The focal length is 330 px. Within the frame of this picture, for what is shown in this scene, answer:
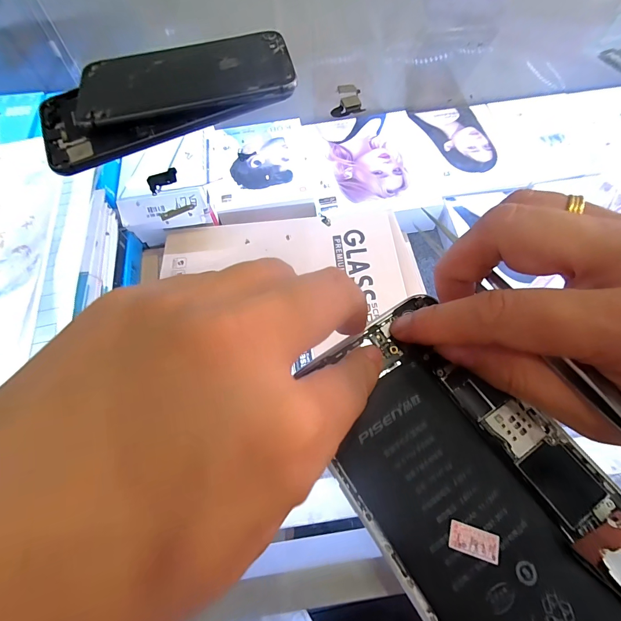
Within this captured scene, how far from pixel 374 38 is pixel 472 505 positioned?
80.1 centimetres

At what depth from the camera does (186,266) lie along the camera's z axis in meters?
0.40

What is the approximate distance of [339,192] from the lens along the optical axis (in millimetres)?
477

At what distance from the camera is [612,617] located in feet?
0.32

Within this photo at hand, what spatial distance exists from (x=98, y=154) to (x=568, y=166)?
586 mm

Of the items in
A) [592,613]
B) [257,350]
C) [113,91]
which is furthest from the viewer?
[113,91]

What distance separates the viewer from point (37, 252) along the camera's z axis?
0.988ft

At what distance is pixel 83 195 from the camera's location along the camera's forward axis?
1.132ft

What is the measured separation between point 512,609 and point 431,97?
689 millimetres

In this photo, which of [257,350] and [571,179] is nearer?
[257,350]

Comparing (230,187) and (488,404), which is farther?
(230,187)

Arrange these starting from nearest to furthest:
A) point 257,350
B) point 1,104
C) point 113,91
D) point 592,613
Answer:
point 257,350
point 592,613
point 113,91
point 1,104

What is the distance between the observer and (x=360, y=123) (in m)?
0.54

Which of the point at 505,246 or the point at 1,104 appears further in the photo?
the point at 1,104

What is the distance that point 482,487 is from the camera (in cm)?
11.4

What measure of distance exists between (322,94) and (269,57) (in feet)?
1.42

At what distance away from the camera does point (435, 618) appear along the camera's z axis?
10.1 centimetres

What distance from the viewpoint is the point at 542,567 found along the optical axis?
0.343 feet

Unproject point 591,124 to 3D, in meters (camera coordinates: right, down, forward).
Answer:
(0.429, -0.284, 0.506)

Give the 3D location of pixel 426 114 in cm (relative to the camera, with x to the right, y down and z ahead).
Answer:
(19.5, -33.0, 55.6)

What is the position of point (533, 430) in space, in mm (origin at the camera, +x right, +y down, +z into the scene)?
(81, 44, 120)

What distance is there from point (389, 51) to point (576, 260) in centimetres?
70.4

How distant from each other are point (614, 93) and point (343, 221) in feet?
1.74
